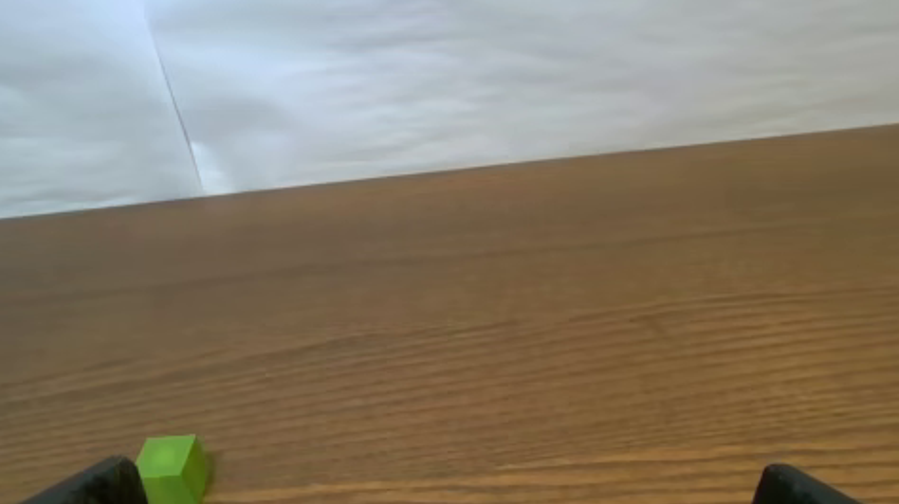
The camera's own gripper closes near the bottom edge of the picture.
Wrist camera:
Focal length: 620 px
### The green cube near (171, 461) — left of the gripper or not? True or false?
true

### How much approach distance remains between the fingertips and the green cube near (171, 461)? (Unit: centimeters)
Roughly 13.1 cm.

